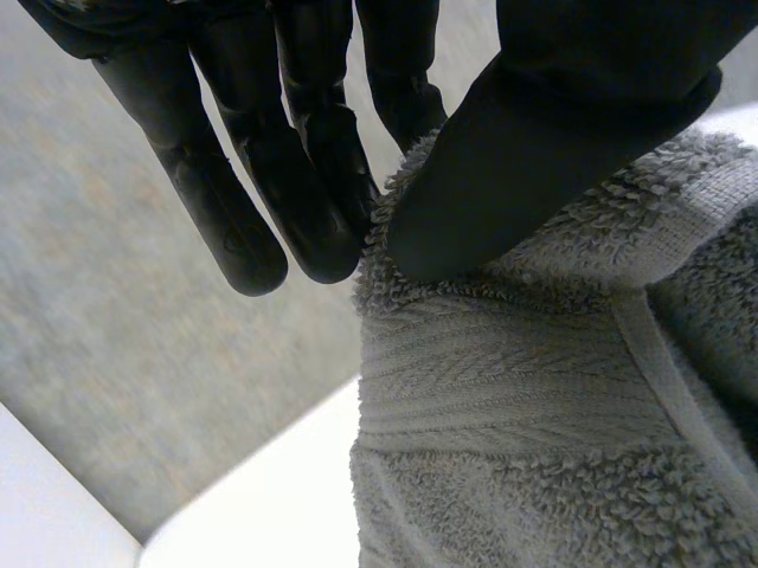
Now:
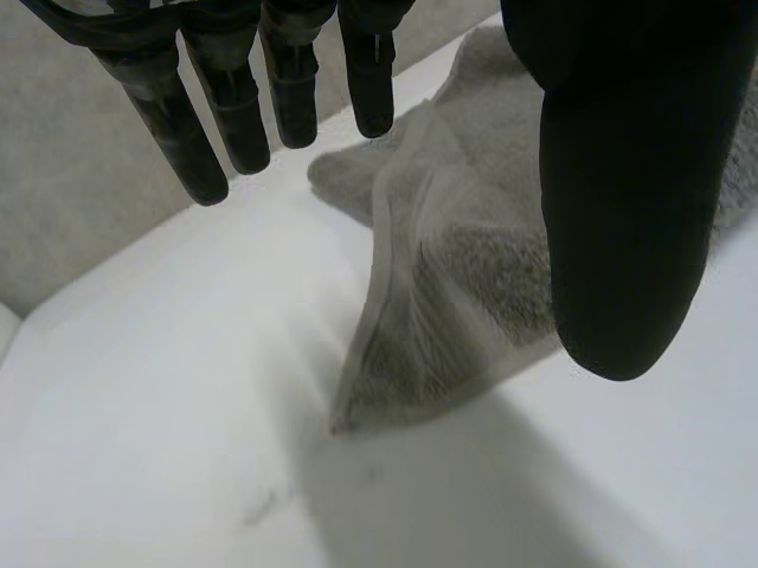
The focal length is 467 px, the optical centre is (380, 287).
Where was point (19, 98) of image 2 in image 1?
[161, 352]
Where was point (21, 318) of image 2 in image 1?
[141, 546]
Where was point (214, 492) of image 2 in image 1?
out of view
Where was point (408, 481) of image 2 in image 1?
out of view
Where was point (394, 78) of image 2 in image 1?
hidden
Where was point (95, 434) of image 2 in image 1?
out of view
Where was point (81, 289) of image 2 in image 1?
[196, 517]
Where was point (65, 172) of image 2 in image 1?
[190, 406]
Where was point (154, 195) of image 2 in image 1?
[261, 418]
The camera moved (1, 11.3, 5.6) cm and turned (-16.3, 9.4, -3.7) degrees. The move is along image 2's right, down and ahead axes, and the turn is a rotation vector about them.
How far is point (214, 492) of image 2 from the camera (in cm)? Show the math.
In image 1: out of view, so can't triangulate
Estimated depth ≈ 22.0 cm
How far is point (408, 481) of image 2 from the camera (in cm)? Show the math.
In image 1: out of view, so can't triangulate
Estimated depth ≈ 17.9 cm
